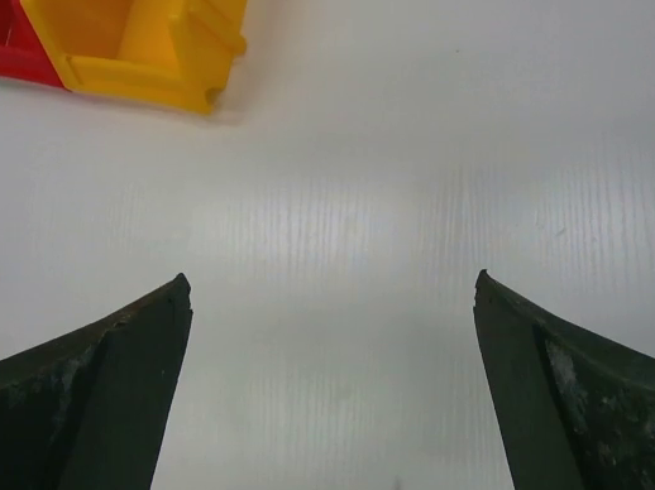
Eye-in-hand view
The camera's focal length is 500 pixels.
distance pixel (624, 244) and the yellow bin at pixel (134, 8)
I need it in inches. 14.9 inches
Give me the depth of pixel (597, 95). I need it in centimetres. 27.4 centimetres
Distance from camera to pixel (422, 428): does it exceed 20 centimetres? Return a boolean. true
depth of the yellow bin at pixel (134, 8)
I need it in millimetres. 380 millimetres
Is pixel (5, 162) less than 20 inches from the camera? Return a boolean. true
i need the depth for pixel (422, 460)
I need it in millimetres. 293 millimetres
